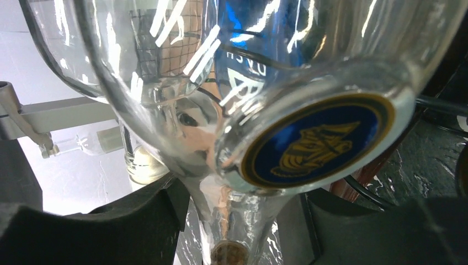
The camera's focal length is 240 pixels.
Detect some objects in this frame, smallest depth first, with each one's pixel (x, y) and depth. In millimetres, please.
- small glass bottle: [143, 169]; 168 mm
- small glass bottle: [101, 142]; 627 mm

